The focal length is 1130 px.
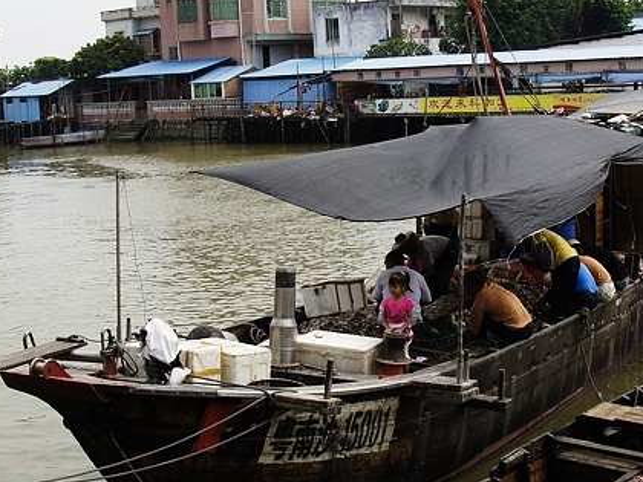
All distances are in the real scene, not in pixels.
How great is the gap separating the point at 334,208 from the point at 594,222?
4.82 meters

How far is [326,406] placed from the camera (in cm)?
754

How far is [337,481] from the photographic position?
8.06 m

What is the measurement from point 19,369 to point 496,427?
388cm

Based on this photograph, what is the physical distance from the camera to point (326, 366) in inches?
312

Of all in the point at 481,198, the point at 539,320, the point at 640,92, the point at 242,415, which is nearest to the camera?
the point at 242,415

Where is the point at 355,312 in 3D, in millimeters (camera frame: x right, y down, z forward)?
(327, 671, 10501)

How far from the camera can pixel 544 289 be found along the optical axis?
1090 cm

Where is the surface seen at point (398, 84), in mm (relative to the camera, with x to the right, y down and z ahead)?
(3396, -6808, 49070)

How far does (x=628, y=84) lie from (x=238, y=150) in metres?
16.9

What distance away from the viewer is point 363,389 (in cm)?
770

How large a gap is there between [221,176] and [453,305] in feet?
8.58

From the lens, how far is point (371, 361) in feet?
28.6

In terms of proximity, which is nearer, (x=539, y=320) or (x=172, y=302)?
(x=539, y=320)

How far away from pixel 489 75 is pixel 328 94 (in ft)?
42.7

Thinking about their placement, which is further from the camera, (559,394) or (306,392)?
(559,394)

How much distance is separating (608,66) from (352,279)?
33.3m

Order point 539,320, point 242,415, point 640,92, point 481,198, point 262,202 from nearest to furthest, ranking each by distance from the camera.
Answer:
point 242,415
point 481,198
point 539,320
point 640,92
point 262,202

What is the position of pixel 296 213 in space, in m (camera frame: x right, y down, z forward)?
(-0.61, -0.69, 28.29)

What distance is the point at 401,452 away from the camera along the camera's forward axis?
27.3 ft

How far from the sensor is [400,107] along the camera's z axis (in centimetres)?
4600

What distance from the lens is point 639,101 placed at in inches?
623

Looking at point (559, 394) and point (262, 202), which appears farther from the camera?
point (262, 202)
